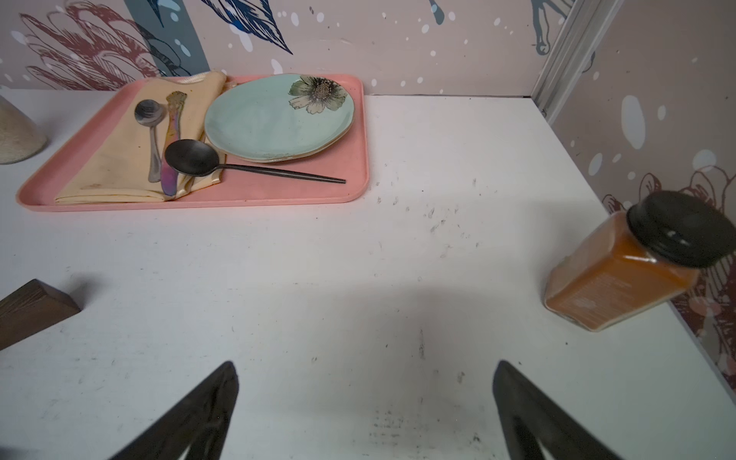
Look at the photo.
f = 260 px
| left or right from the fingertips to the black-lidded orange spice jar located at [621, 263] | Right. |
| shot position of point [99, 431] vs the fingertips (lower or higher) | Lower. |
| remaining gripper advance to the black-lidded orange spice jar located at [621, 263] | 7.2 centimeters. |
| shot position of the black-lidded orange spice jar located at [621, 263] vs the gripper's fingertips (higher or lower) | Higher. |
